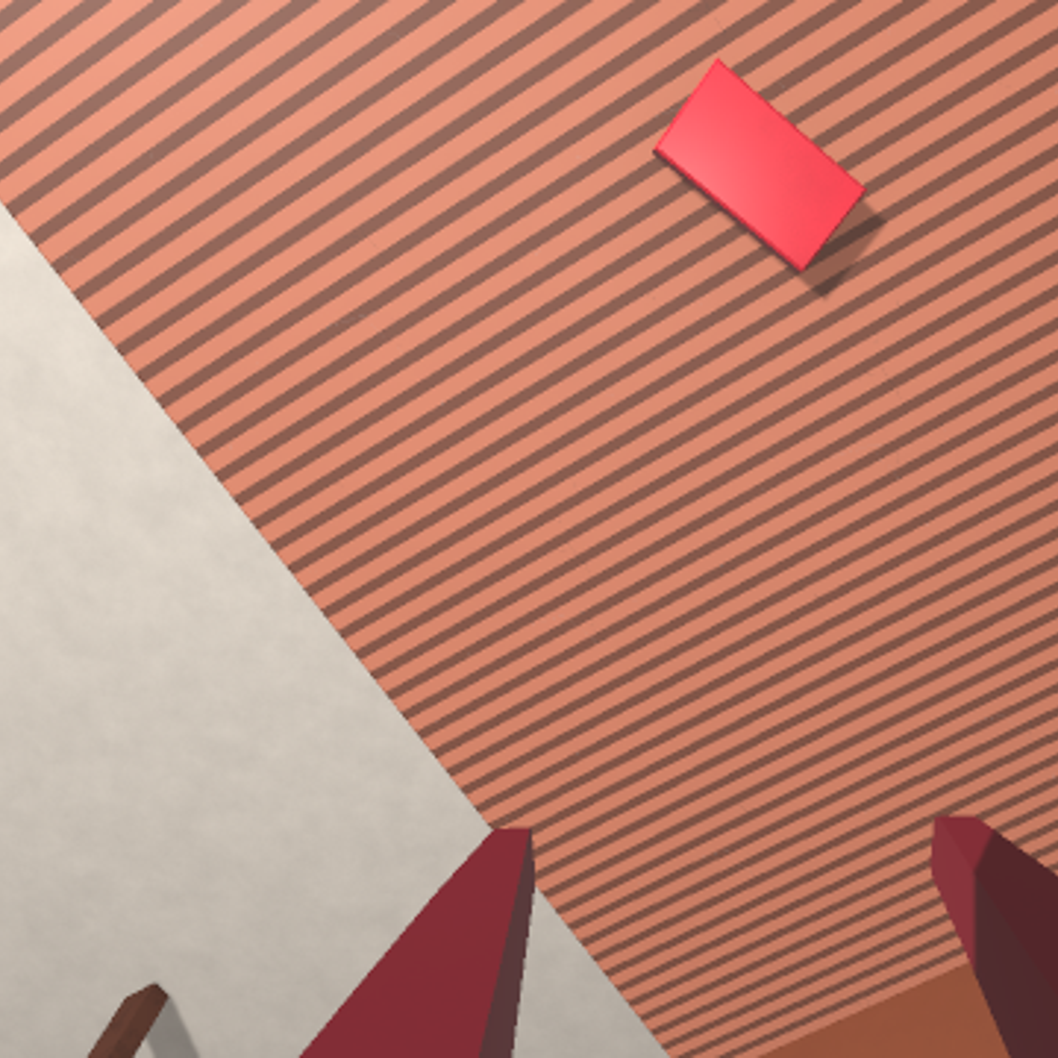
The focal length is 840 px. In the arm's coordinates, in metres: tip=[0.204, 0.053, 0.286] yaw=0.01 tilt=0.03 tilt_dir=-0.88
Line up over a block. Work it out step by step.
Block: pixel (759, 168)
Going straight down, the gripper lands at: (646, 401)
Gap right in the picture ≈ 0.046 m
Gap up in the picture ≈ 0.094 m
Picture right, in the arm's axes = (cos(yaw), sin(yaw)) = (cos(0.01), sin(0.01)) = (1.000, 0.010)
Picture up, in the arm's axes = (-sin(yaw), cos(yaw)) = (-0.010, 1.000)
Move = gap right × picture right + gap up × picture up = 0.046 × (1.000, 0.010) + 0.094 × (-0.010, 1.000) = (0.045, 0.094) m
Target = tip + move = (0.204, 0.053) + (0.045, 0.094) = (0.249, 0.147) m
Distance to move = √(0.045² + 0.094²) = 0.104 m
Lined up before moving (within 0.02 m)? 0.104 ≥ 0.02, so no
